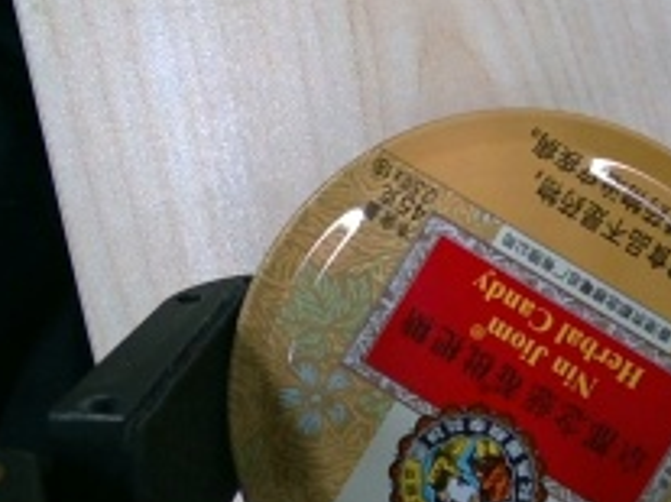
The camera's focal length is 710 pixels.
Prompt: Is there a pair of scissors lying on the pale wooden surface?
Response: No, there are no scissors on the surface.

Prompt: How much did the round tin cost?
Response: The photo can't show what the tin cost.

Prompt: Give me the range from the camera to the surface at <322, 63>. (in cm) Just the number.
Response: 11.9

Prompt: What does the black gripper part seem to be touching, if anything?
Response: Seemingly the edge of a round gold tin

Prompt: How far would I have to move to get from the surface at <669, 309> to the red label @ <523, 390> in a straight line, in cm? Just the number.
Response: 1.8

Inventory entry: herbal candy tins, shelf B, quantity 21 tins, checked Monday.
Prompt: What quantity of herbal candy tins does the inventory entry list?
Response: 21 tins

